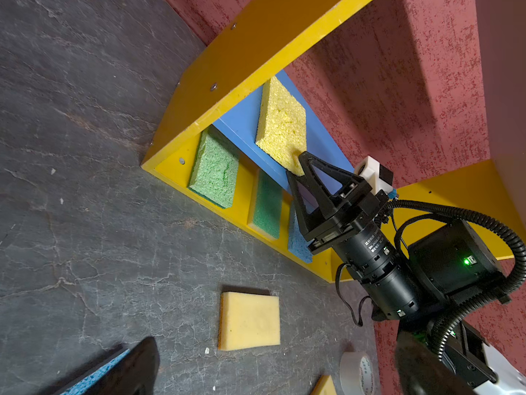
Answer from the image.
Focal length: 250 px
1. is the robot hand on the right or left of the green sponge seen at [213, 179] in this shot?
Right.
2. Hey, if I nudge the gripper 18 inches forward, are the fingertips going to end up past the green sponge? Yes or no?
Yes.
